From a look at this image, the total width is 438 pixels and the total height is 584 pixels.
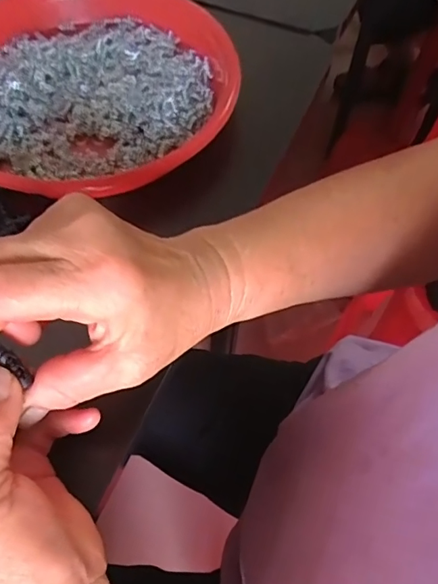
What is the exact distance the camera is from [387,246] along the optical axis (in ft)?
1.017

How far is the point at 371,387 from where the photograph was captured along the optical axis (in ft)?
0.932

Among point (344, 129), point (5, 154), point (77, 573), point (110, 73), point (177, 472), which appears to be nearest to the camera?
point (77, 573)

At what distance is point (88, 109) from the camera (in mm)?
404

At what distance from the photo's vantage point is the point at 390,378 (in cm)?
26.8

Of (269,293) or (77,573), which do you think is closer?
(77,573)

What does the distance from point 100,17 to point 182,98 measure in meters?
0.137

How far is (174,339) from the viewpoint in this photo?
0.764ft

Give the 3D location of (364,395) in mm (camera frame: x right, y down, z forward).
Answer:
(86, 63, 288)

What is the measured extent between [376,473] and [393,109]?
5.299 ft

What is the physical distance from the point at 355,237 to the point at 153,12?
0.307 metres

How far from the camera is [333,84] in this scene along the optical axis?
1824 millimetres

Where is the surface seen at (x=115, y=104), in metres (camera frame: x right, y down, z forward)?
(-0.080, -0.136, 0.404)

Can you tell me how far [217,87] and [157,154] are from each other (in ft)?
0.297

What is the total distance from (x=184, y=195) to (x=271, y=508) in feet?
0.893

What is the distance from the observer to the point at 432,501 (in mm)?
201

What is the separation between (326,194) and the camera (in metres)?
0.311

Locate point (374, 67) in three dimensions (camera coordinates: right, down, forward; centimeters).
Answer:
(46.8, -65.5, 169.5)

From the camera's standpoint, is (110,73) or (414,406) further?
(110,73)

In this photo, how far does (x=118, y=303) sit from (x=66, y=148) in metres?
0.234

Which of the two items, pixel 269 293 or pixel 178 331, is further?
pixel 269 293

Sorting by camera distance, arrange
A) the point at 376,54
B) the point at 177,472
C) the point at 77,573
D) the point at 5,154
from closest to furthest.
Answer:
the point at 77,573 → the point at 5,154 → the point at 177,472 → the point at 376,54

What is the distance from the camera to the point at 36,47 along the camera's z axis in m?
0.442
